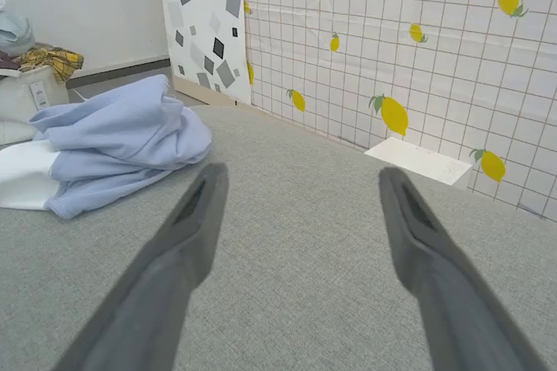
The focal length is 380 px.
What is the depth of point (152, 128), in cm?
36.1
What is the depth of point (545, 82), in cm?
71.7
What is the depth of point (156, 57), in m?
2.01
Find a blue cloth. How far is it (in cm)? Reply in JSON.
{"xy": [125, 135], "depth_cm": 35.2}
